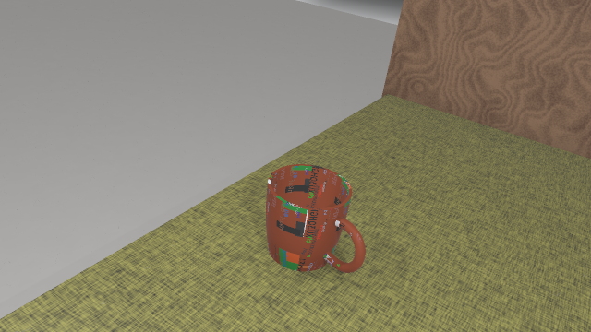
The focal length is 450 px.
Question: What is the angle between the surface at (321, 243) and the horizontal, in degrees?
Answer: Around 84 deg.

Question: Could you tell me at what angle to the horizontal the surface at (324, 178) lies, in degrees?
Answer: Around 89 deg.

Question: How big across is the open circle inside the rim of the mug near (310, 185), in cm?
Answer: Around 8.0 cm.

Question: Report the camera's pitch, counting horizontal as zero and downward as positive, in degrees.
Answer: Around 29 deg.

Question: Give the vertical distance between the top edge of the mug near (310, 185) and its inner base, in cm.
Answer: Around 8.2 cm.

